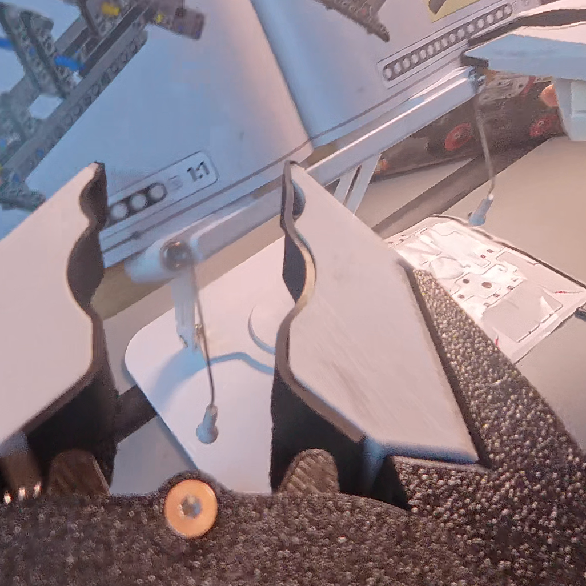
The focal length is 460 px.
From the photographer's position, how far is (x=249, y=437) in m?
0.297

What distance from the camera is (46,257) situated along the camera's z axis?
0.088 meters

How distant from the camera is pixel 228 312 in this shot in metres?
0.367

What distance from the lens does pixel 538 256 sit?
392 millimetres

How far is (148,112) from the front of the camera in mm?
157

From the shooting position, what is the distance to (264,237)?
0.442 meters

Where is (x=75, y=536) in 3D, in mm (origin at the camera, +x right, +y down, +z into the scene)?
(-24, 26, 51)

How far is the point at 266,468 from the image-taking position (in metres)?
0.285

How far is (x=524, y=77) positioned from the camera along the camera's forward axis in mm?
454

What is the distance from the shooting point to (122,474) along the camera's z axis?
288 mm

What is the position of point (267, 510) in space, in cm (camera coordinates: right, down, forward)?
(-0.4, 2.4, 5.7)
